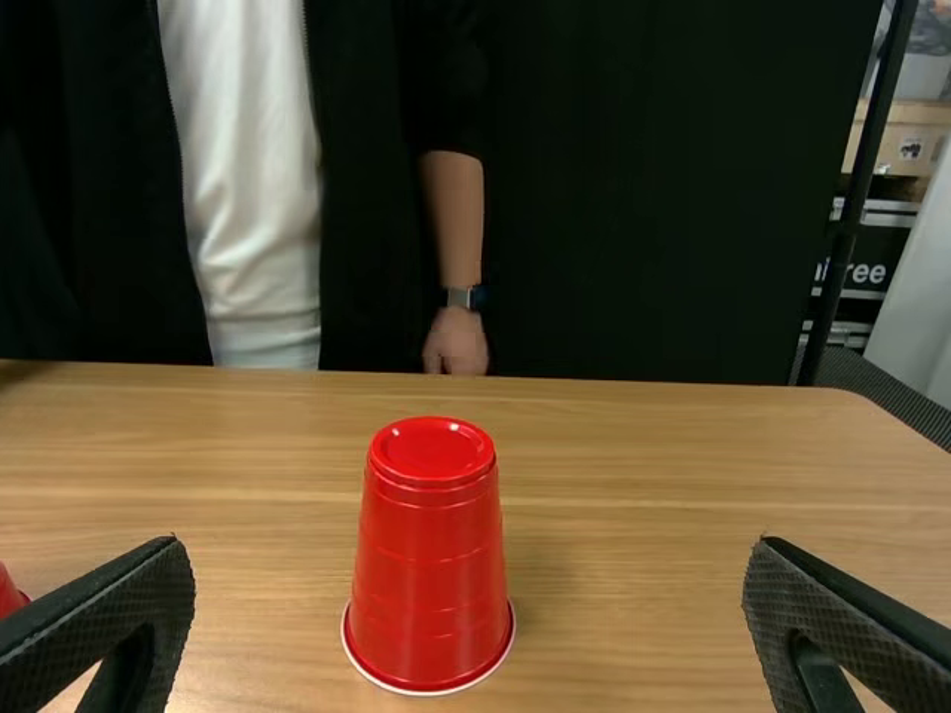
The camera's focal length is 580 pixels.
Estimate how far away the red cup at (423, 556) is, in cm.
28.4
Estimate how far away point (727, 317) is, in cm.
97.1
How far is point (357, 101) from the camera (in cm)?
59.0
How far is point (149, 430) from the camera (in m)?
0.51
